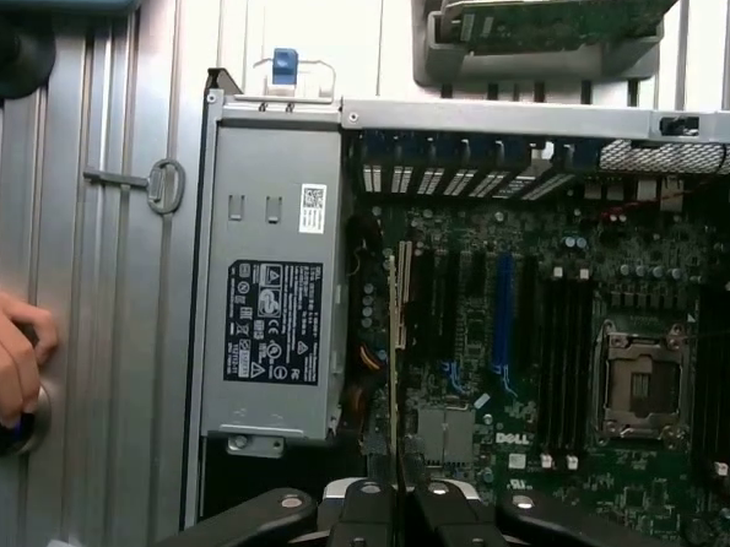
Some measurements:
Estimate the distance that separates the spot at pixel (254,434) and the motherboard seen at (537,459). Approx. 25.0 cm
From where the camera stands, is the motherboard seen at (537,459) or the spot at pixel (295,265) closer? The spot at pixel (295,265)
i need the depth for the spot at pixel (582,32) Approx. 37.0 cm
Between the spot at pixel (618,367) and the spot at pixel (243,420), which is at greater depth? The spot at pixel (618,367)
